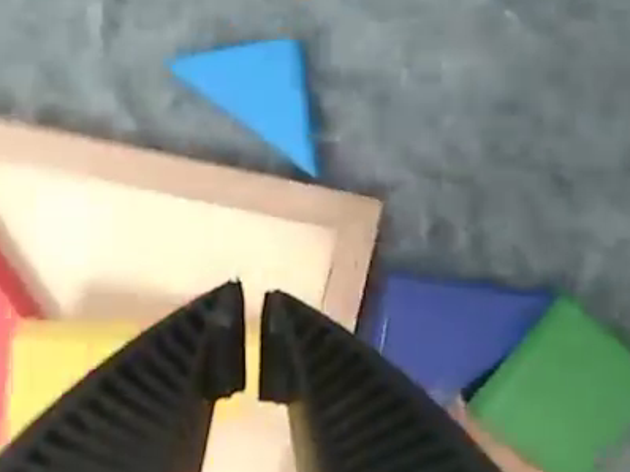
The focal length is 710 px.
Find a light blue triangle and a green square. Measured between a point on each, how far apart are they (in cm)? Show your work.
Light blue triangle: at (255, 89), depth ≈ 17.6 cm
Green square: at (564, 390), depth ≈ 17.3 cm
Offset in the image plane ≈ 10.5 cm
Depth offset = 17.6 − 17.3 = 0.3 cm
Distance = √(offset in the image plane² + depth offset²) = √(10.5² + 0.3²) = 10.5 cm
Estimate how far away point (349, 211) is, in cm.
17.8
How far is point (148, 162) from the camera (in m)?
0.179
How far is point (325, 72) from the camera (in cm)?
18.4
